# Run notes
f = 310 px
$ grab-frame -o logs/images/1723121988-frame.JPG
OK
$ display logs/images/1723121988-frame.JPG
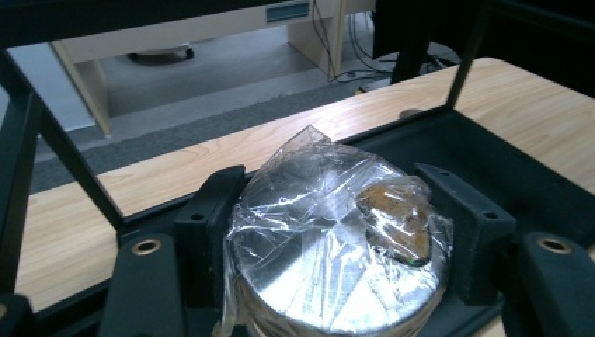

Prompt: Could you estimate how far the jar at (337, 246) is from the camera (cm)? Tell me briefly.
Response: Maybe 7.2 cm.

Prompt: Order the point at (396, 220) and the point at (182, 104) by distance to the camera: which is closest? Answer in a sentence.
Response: That would be the point at (396, 220).

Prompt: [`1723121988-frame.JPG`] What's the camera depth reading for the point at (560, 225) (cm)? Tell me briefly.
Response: Close to 24.4 cm.

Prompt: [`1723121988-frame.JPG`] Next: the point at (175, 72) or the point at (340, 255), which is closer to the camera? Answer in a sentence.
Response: I'd say the point at (340, 255).

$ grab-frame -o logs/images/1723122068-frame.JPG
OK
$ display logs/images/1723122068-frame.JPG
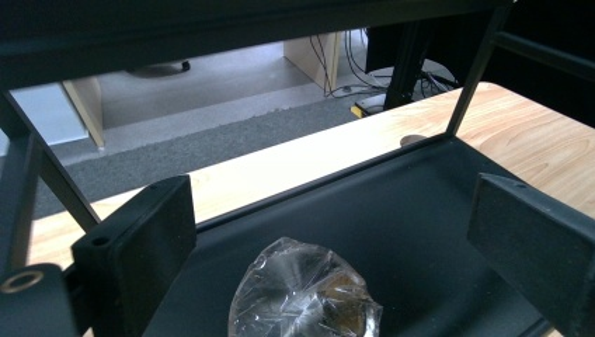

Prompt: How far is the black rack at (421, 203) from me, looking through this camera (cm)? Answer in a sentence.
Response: The black rack at (421, 203) sits about 29.0 cm away.

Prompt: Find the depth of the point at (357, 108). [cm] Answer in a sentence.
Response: It's about 171.3 cm away.

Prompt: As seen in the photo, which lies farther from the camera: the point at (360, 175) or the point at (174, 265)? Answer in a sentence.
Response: The point at (360, 175) is deeper.

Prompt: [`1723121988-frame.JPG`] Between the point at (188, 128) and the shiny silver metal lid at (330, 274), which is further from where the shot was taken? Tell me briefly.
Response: The point at (188, 128), by depth.

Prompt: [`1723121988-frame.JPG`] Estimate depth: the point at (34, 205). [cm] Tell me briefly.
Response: Maybe 28.7 cm.

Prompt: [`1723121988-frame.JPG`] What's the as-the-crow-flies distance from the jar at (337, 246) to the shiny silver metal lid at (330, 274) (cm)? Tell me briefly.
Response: About 0.7 cm, straight-line.

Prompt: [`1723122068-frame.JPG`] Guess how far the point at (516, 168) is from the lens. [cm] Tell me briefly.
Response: About 33.7 cm.

